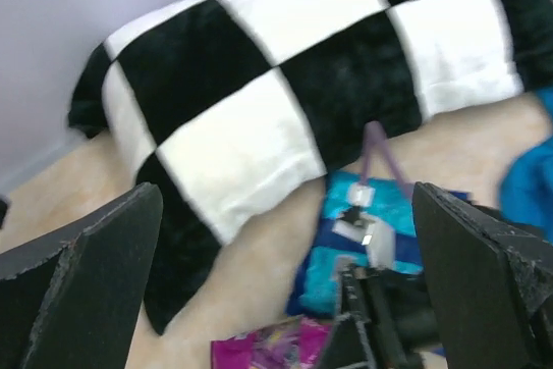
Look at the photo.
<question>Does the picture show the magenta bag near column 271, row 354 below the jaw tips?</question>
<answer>yes</answer>
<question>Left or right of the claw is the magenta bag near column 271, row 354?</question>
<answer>left</answer>
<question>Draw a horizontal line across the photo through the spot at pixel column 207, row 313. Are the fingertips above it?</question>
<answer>yes</answer>
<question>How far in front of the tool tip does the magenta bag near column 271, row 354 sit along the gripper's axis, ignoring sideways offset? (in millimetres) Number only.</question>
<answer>29</answer>
